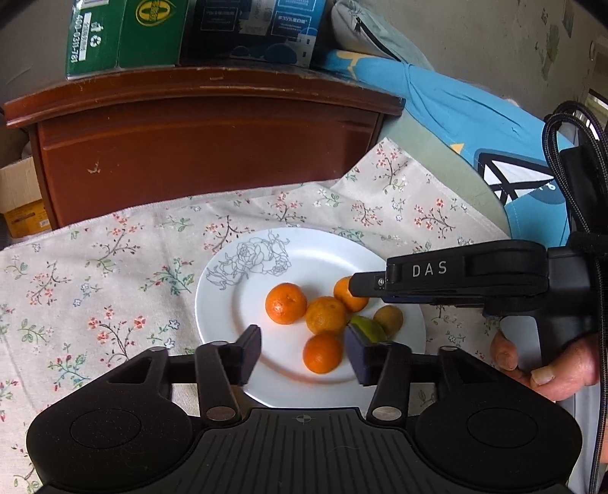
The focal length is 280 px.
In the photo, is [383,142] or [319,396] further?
[383,142]

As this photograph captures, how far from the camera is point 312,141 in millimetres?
348

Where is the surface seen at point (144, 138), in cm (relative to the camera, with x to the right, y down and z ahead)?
(-16.3, -12.6, 23.4)

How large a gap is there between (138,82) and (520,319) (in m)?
0.331

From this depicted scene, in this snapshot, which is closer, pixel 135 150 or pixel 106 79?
pixel 106 79

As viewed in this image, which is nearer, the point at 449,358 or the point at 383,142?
the point at 449,358

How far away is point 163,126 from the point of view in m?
0.237

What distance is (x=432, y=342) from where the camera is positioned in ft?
0.819

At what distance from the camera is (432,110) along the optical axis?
0.315 m

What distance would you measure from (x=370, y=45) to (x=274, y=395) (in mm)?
511

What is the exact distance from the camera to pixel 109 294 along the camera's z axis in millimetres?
208

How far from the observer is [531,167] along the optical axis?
225 mm

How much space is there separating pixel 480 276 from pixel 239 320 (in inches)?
6.97

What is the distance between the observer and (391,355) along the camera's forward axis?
3.68 inches

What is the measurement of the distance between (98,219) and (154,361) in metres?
0.266

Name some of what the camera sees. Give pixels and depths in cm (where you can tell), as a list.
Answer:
- blue cushion [456, 113]: 28.8 cm
- brown fruit [388, 319]: 22.9 cm
- orange [323, 352]: 19.7 cm
- cardboard box [19, 198]
- blue carton [258, 27]: 36.9 cm
- white plate [213, 304]: 21.8 cm

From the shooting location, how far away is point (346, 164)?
0.406m

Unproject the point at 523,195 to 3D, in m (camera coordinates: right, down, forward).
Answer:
(0.244, -0.075, 0.241)
